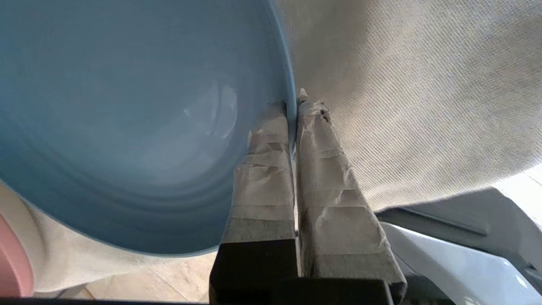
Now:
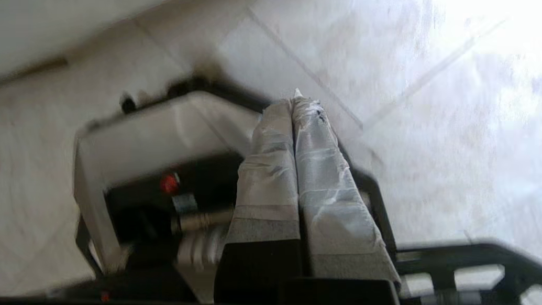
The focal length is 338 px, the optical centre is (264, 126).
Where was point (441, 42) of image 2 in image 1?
out of view
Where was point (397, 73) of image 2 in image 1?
out of view
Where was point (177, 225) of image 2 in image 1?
out of view
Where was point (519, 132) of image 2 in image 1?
out of view
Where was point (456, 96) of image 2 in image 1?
out of view
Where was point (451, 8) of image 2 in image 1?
out of view
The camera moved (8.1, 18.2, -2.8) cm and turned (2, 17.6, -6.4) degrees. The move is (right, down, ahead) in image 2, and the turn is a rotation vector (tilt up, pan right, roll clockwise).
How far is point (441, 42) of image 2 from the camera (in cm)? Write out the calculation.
Match in image 1: out of view, so can't triangulate
Depth by eye: about 60.1 cm
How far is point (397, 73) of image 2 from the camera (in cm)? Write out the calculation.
Match in image 1: out of view, so can't triangulate
Depth by eye: about 63.5 cm
